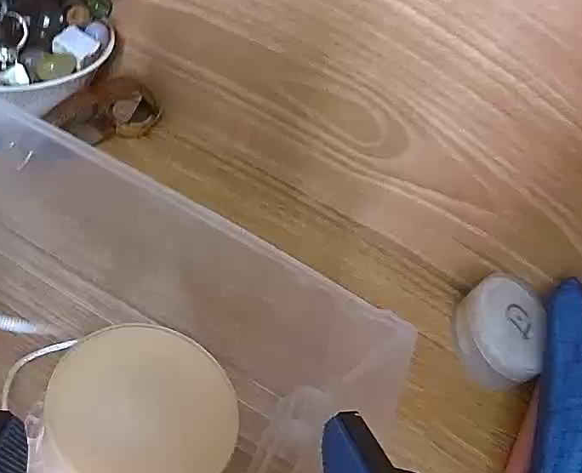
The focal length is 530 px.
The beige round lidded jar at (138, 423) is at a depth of 12.7 centimetres.
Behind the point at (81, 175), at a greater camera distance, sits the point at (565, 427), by 4.1 centimetres.
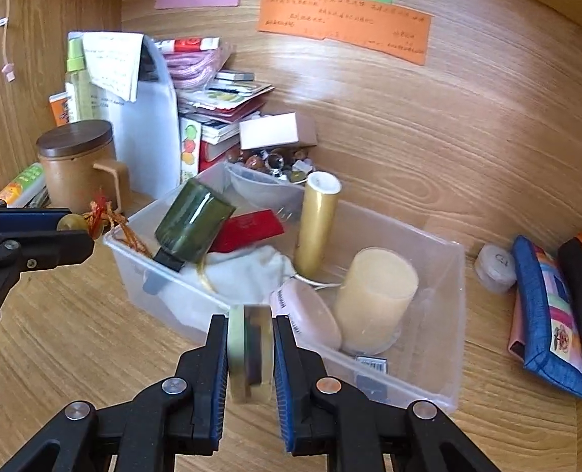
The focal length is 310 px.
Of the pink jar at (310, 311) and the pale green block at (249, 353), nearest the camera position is the pale green block.
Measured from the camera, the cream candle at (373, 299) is 20.9 centimetres away.
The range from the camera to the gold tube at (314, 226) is 24.8 centimetres.
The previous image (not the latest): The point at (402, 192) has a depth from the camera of 30.2 centimetres.
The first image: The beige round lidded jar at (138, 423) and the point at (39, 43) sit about 19.8 centimetres from each other.
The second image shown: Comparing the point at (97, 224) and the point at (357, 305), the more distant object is the point at (357, 305).
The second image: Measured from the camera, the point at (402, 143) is 36.1 centimetres away.
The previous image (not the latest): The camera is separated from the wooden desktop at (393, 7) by 23.8 centimetres.
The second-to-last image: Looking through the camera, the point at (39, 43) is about 22.8 centimetres away.
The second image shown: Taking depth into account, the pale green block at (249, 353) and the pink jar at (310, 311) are 11.0 centimetres apart.
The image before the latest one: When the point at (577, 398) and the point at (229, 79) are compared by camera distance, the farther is the point at (229, 79).
